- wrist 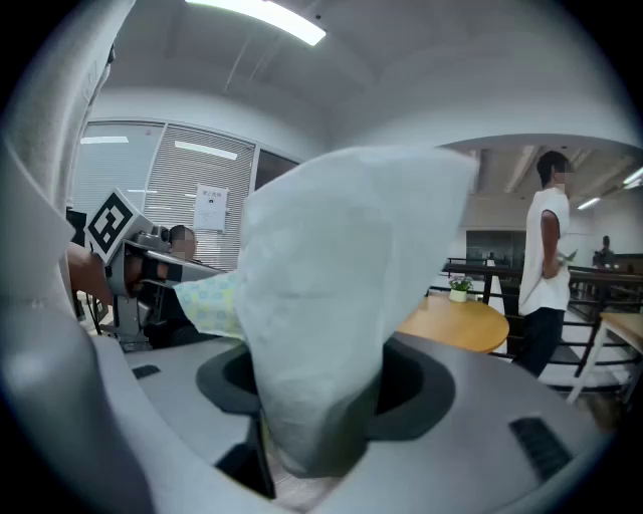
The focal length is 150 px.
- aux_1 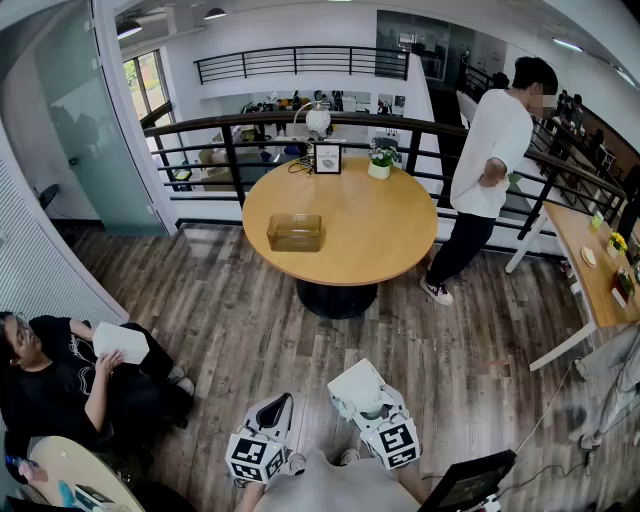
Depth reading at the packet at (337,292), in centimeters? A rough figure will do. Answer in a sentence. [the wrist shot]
Its depth is about 6 cm.
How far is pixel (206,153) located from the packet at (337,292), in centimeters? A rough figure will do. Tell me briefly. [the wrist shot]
About 196 cm, straight-line.
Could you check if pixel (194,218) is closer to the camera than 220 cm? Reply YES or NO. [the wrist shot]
YES.
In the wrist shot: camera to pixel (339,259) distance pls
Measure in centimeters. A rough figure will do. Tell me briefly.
6 cm.
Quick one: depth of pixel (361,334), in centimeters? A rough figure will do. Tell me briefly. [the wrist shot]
6 cm.
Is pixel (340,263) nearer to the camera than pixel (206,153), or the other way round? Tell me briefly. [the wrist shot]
Pixel (340,263), it seems.
